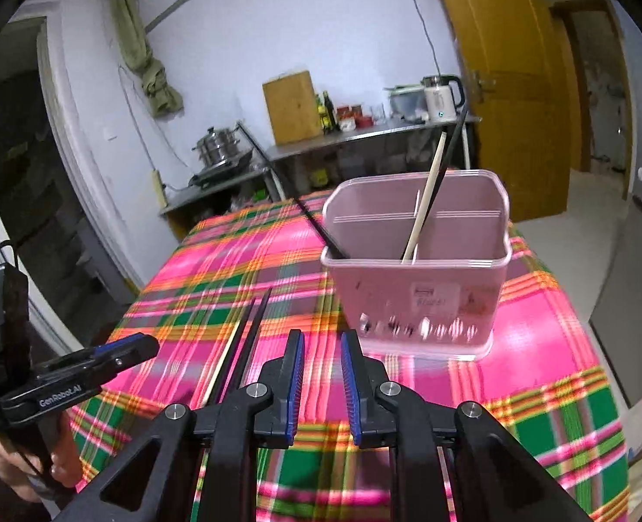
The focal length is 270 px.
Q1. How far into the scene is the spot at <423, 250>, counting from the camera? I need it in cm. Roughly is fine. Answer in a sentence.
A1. Its depth is about 21 cm.

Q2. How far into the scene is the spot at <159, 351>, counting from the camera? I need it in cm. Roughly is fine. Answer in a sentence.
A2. Its depth is about 34 cm.

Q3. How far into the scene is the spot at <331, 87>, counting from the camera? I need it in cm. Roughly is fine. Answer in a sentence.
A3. Its depth is about 138 cm.

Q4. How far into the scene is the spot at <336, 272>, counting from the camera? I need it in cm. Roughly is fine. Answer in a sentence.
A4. Its depth is about 21 cm.

